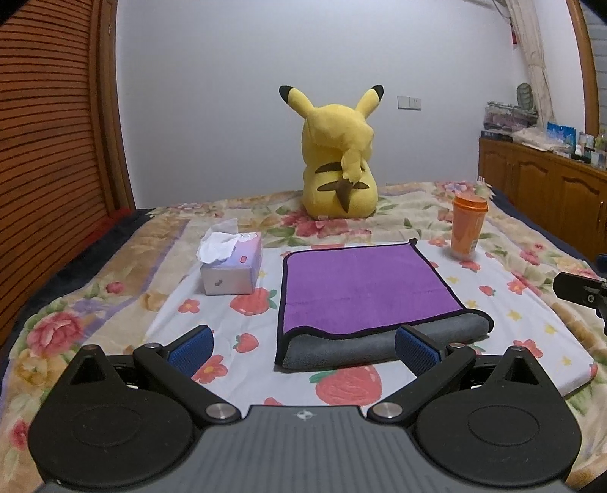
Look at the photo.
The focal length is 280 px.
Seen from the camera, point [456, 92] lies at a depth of one hundred fifty-three centimetres.
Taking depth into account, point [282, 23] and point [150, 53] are ninety-one centimetres apart.
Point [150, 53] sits one hundred twenty-nine centimetres from the camera.
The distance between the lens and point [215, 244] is fifty-one centimetres.
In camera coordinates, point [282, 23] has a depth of one hundred thirty centimetres.
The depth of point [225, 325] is forty-one centimetres.
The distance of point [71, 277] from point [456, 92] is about two hundred twenty-nine centimetres.
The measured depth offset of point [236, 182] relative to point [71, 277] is one hundred thirty centimetres.
